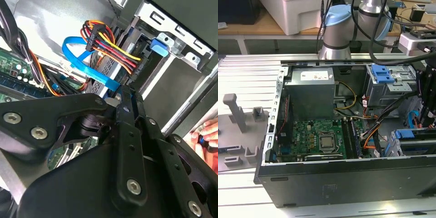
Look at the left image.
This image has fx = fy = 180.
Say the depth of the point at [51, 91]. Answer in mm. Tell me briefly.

It's roughly 278 millimetres from the lens.

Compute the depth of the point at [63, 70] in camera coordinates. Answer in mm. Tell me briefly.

I'd say 264 millimetres.

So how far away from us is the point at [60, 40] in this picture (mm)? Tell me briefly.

Looks like 298 millimetres.

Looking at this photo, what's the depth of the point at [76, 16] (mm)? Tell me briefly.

It's roughly 281 millimetres from the lens.

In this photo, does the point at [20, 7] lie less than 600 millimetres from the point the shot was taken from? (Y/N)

Y

